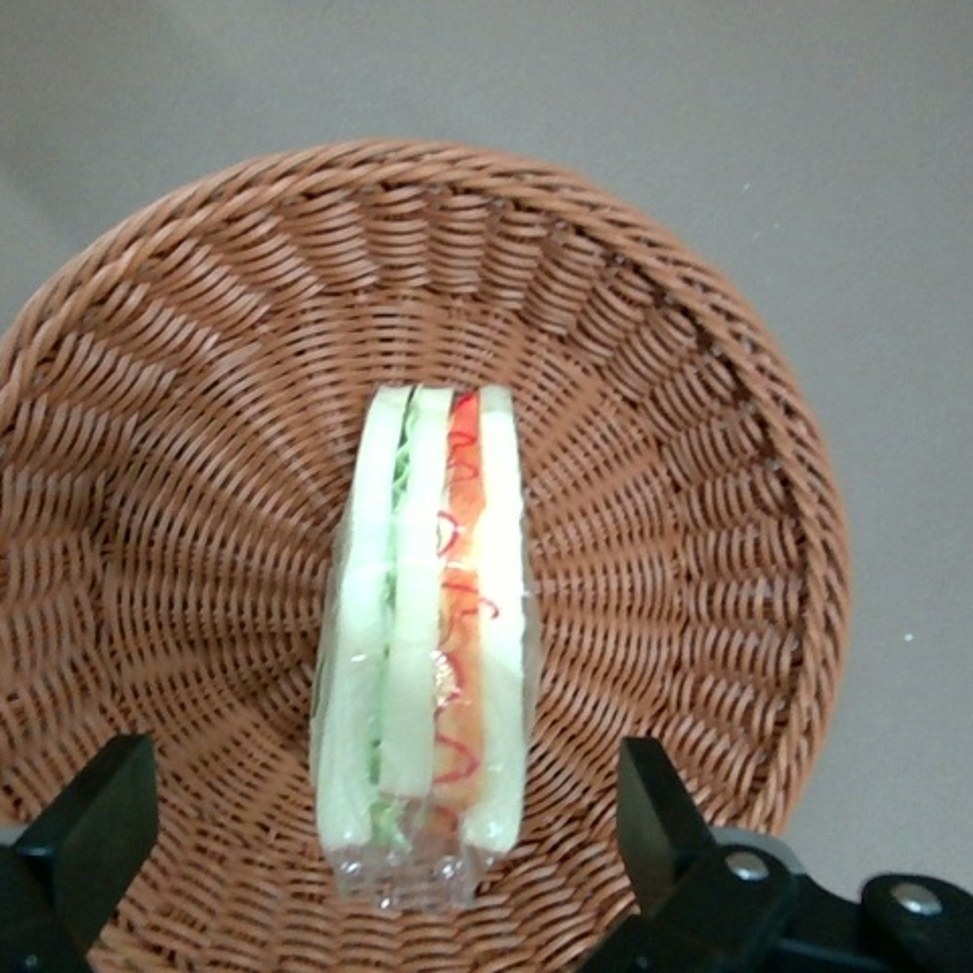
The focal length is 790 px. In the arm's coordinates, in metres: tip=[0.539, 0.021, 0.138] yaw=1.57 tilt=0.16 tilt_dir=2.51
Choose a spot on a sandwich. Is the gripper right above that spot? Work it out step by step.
Sandwich: pixel (420, 639)
Going straight down, the gripper lands at: (390, 711)
Gap right in the image: about 0.008 m
Gap up in the image: about 0.014 m
Image right, in the arm's axes = (cos(yaw), sin(yaw)) = (cos(1.57), sin(1.57)) = (0.001, 1.000)
Image up, in the arm's axes = (-sin(yaw), cos(yaw)) = (-1.000, 0.001)
Move = gap right * image right + gap up * image up = 0.008 * (0.001, 1.000) + 0.014 * (-1.000, 0.001) = (-0.014, 0.008) m
Target = tip + move = (0.539, 0.021) + (-0.014, 0.008) = (0.525, 0.029) m
Distance to move = sqrt((-0.014)^2 + 0.008^2) = 0.016 m
Lined up (within 0.02 m)? 0.016 < 0.02, so yes
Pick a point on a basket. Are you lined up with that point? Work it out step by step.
Basket: pixel (102, 489)
Going straight down, the gripper lands at: (390, 711)
Gap right in the image: about -0.099 m
Gap up in the image: about 0.051 m
Image right, in the arm's axes = (cos(yaw), sin(yaw)) = (cos(1.57), sin(1.57)) = (0.001, 1.000)
Image up, in the arm's axes = (-sin(yaw), cos(yaw)) = (-1.000, 0.001)
Move = gap right * image right + gap up * image up = -0.099 * (0.001, 1.000) + 0.051 * (-1.000, 0.001) = (-0.051, -0.099) m
Target = tip + move = (0.539, 0.021) + (-0.051, -0.099) = (0.488, -0.078) m
Distance to move = sqrt((-0.051)^2 + (-0.099)^2) = 0.111 m
Lined up (within 0.02 m)? 0.111 >= 0.02, so no
